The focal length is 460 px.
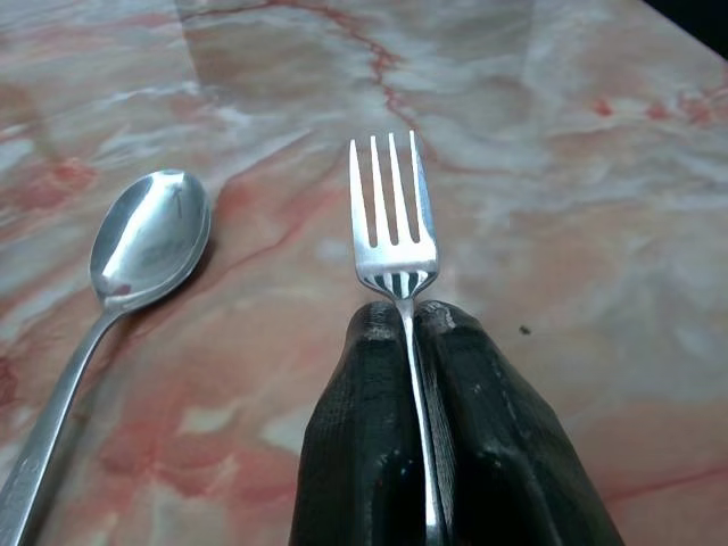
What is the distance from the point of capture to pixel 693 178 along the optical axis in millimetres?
179

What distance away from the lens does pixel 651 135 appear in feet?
0.67

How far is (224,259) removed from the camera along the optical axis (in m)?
0.17

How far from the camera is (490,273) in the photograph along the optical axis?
14.9 centimetres

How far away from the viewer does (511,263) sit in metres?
0.15

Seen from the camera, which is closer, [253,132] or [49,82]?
[253,132]

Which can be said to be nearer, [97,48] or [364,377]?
[364,377]

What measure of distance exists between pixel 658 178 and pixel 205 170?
7.57 inches

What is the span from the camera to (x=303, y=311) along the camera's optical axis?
145mm

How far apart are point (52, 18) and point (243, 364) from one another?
19.51 inches

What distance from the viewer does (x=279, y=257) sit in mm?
165

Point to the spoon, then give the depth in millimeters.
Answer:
[135, 257], 146 millimeters

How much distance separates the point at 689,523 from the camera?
95 mm

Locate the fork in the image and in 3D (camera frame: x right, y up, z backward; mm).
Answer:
(395, 259), at (9, 2, -136)

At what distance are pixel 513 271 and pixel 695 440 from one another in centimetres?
6.4

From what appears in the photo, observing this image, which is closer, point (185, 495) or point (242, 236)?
point (185, 495)

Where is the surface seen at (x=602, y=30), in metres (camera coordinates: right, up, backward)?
(0.158, 0.157, -0.305)

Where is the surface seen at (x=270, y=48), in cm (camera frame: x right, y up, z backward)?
(-6.8, 15.8, -33.2)

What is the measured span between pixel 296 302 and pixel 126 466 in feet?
0.21
